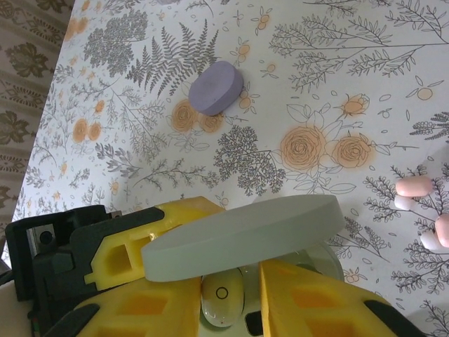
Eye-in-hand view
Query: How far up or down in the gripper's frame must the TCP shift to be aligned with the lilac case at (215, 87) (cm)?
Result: up: 2.9 cm
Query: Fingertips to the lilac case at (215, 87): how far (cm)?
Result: 21.4 cm
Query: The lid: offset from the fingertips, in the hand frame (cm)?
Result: right: 0.2 cm, up: 3.0 cm, back: 1.8 cm
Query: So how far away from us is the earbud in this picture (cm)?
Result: 9.1 cm
